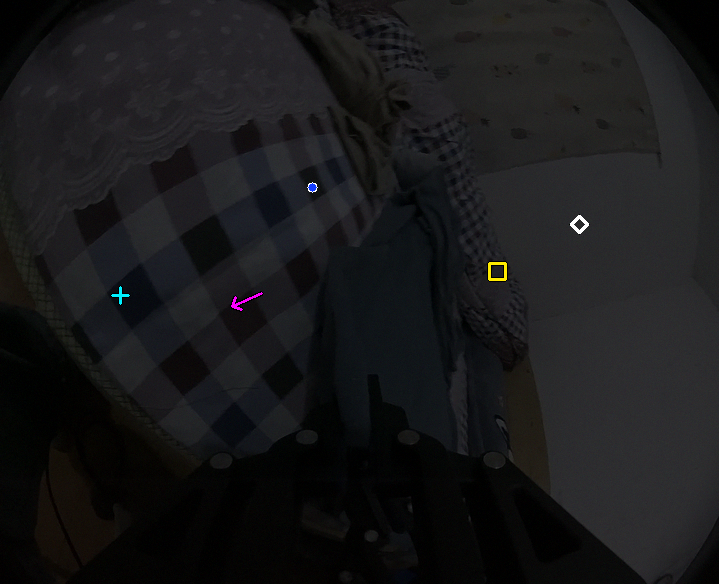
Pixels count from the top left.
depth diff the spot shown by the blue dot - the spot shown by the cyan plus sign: 87 millimeters.
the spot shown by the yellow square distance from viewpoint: 1081 millimeters.
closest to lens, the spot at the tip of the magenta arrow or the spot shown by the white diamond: The spot at the tip of the magenta arrow.
